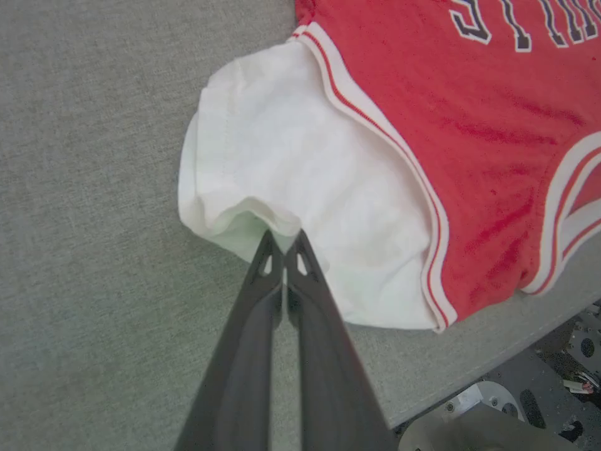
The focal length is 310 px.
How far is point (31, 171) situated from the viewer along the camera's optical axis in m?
0.12

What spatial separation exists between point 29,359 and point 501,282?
0.22 m

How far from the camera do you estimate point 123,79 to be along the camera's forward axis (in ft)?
0.42

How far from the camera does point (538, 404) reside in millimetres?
382

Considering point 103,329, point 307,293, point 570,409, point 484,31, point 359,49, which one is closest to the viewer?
point 307,293

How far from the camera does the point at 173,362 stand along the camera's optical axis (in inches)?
5.07

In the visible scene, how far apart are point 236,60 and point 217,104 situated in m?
0.02

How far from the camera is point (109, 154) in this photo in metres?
0.13

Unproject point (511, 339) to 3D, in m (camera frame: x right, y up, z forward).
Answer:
(0.120, -0.065, 0.182)

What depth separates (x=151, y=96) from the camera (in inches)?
5.17

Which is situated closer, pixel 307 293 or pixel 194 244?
pixel 307 293

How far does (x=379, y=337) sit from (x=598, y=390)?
0.43 m

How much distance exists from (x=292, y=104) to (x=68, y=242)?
117 mm

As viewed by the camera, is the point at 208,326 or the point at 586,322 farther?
the point at 586,322

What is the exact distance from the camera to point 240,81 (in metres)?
0.13

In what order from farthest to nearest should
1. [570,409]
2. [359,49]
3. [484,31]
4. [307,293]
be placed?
1. [570,409]
2. [484,31]
3. [359,49]
4. [307,293]

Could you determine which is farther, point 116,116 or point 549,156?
point 549,156

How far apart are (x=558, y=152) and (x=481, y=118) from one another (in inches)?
2.26

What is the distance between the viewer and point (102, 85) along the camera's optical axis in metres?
0.13

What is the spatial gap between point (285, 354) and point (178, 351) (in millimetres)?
49

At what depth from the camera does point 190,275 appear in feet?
0.43

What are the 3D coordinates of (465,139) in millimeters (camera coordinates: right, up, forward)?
(88, 46, 168)

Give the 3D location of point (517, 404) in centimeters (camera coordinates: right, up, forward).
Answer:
(26.0, -21.5, 38.5)
